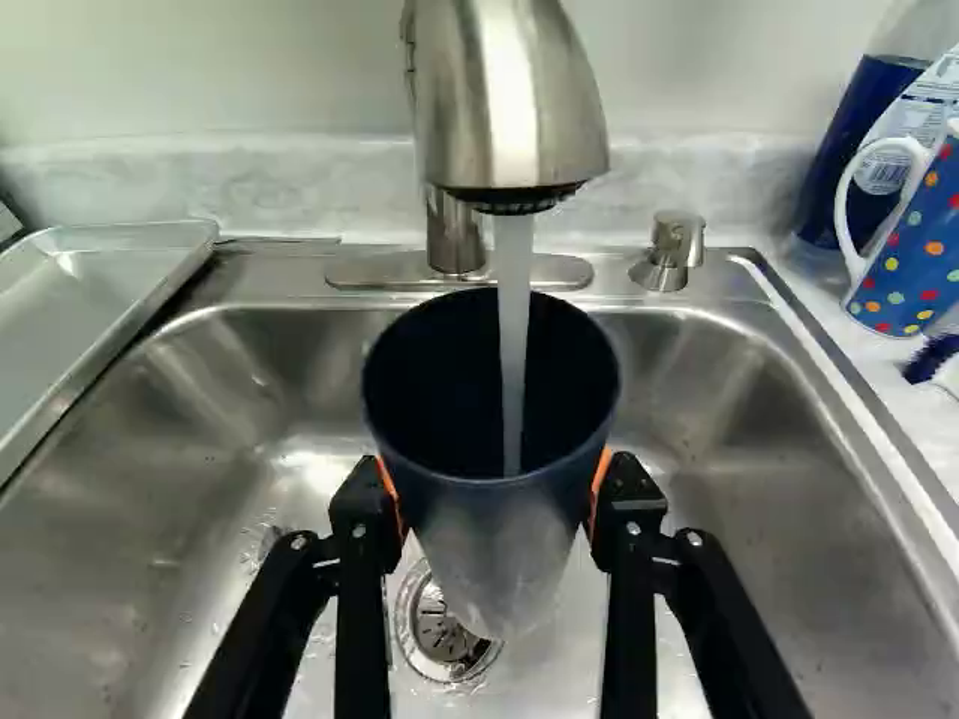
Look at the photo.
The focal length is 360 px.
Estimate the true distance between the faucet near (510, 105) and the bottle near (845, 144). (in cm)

Close to 35.7 cm.

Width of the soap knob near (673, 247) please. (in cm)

Somewhere near 4.9 cm.

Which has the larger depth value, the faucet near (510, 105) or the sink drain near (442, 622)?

I think the sink drain.

